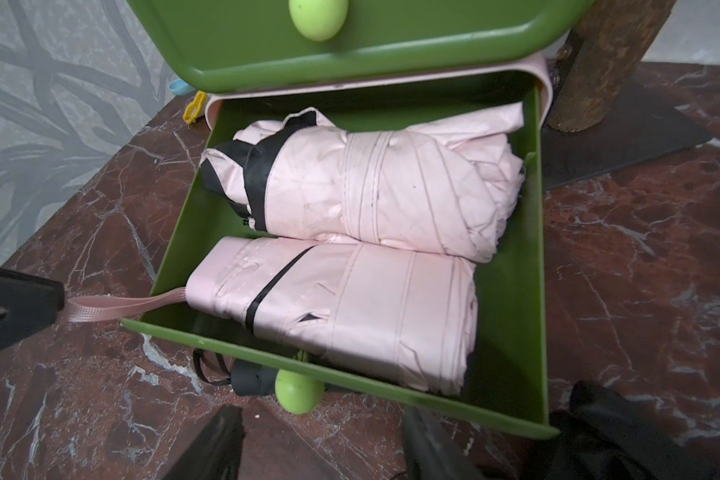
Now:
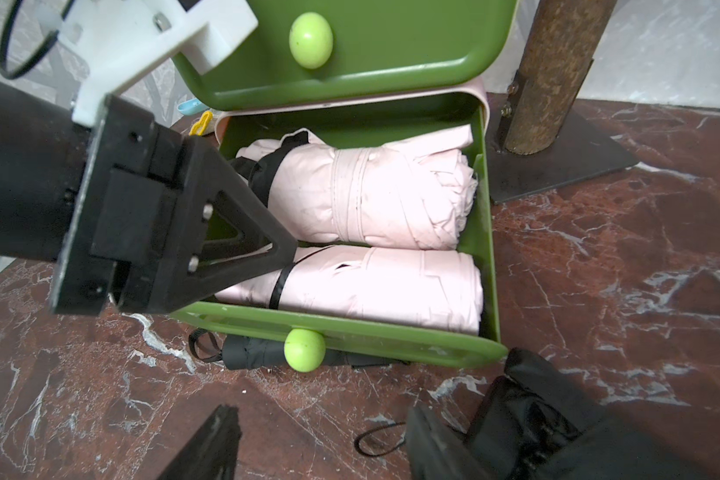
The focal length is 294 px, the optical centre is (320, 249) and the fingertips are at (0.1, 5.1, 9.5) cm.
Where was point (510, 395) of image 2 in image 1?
[580, 442]
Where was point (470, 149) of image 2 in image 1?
[518, 134]
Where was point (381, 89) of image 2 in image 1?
[411, 66]
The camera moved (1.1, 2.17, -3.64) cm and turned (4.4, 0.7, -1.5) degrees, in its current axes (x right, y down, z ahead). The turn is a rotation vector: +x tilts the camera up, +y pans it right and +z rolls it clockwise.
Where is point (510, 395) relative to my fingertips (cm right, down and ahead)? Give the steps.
Same point in image 1: (580, 442)
Lens distortion: small
Corrected for the turn = (580, 442) rotated by (-4.4, -0.7, 1.5) degrees = (582, 481)
Parallax in y = 481 - 395 = 86 px
Pixels from centre = 481 - 249 = 232 px
Depth = (focal length × move down - pixels from centre × move ahead) / parallax = (294 × 2.17 - 232 × (-3.64)) / 86 = (637.98 - (-844.48)) / 86 = 1482.46 / 86 = 17.2 cm
Right of the camera ≈ 11.2 cm
Down from the camera ≈ 8.0 cm
From the fingertips = (right, down, depth) - fingertips = (11.2, 8.0, 17.2) - (0.1, 5.1, 9.5) = (11.1, 2.9, 7.7) cm
Would closing now pinch that exact spot? no
